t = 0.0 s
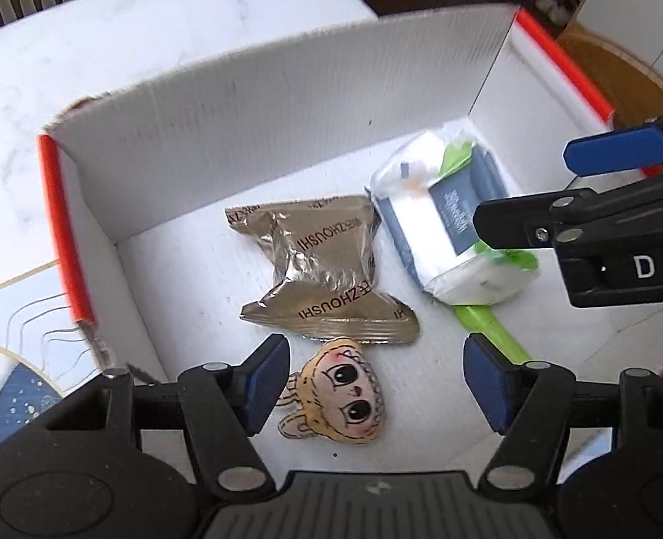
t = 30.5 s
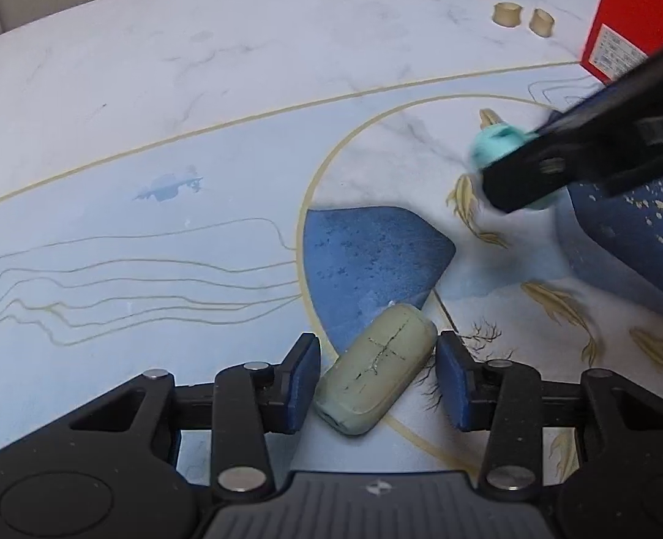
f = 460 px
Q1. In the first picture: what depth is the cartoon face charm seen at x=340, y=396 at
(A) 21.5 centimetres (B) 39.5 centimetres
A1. A

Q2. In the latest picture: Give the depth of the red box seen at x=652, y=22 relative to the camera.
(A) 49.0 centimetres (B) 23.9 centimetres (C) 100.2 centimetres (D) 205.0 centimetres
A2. B

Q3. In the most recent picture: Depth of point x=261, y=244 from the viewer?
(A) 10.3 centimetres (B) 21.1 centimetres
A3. B

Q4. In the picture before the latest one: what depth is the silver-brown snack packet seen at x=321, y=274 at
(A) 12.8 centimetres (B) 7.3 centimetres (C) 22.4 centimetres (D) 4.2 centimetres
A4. C

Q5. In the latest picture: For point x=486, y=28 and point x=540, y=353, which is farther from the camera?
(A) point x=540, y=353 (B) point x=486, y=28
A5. B

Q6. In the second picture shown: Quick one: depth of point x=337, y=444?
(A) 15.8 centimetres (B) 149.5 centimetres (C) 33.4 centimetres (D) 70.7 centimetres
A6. A

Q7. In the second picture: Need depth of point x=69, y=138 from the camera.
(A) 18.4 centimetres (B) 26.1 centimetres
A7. B

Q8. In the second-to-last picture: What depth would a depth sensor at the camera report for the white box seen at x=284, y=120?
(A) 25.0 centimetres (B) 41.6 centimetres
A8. A

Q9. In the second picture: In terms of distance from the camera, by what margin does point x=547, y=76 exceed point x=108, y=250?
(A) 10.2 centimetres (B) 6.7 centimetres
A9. A

